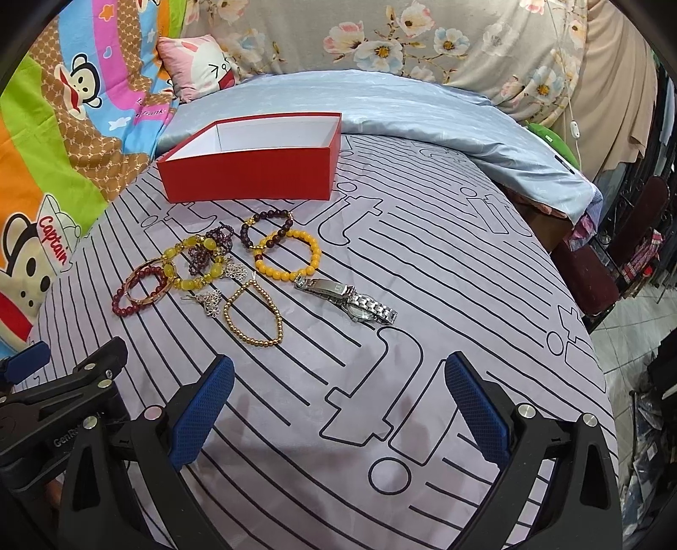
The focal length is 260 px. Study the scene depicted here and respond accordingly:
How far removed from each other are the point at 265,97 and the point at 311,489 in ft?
2.718

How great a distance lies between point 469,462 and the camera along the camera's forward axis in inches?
4.93

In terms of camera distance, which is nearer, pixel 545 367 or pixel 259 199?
pixel 545 367

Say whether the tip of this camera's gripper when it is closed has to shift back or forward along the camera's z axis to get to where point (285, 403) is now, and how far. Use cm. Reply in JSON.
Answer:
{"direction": "forward", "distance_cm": 2.3}

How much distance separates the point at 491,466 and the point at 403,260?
187 millimetres

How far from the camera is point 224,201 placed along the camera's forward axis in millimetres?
294

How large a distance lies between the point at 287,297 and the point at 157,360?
0.121 metres

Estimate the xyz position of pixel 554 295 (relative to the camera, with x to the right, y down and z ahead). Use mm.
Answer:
(233, 11, 214)

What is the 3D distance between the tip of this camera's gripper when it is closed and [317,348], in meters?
0.054

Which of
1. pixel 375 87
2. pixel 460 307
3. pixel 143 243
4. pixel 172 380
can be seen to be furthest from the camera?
pixel 375 87

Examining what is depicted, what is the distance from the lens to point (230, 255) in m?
0.238

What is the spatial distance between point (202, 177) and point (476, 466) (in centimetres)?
38.5

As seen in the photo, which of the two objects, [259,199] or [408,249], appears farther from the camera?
[259,199]

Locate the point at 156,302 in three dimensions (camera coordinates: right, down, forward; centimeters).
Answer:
(-16.9, 1.6, 19.9)

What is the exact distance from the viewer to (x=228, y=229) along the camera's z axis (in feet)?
0.828

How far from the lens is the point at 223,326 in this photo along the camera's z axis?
188 mm

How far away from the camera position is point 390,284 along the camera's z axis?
0.718ft

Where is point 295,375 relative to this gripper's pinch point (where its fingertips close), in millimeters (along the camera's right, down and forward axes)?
(-31, 24, 37)

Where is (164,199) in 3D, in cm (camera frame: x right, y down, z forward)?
(-25.7, -12.6, 30.7)

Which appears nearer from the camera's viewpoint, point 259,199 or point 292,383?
point 292,383

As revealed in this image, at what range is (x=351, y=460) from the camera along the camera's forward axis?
130 mm

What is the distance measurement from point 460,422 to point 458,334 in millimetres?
70

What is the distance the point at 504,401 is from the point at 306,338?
14.0 centimetres

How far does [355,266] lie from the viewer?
0.757 feet

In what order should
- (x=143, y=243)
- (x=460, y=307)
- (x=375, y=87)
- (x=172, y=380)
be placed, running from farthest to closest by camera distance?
1. (x=375, y=87)
2. (x=143, y=243)
3. (x=460, y=307)
4. (x=172, y=380)

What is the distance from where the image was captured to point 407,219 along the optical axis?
0.905ft

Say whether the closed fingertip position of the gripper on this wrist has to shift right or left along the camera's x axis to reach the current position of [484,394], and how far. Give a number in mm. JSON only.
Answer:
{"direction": "right", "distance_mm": 49}
